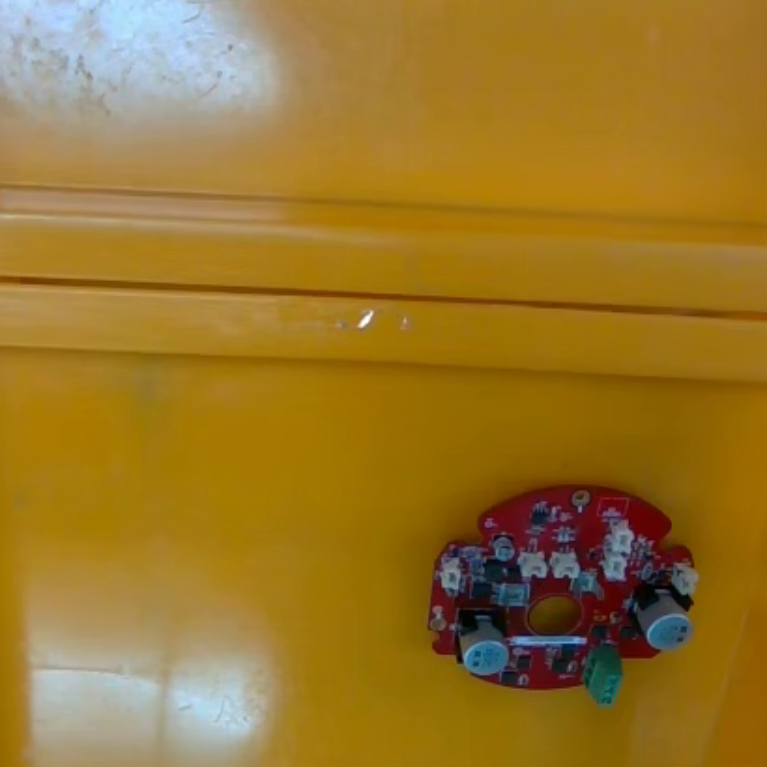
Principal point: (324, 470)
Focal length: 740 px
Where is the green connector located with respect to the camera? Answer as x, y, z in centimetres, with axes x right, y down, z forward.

(10.2, 7.4, 26.8)

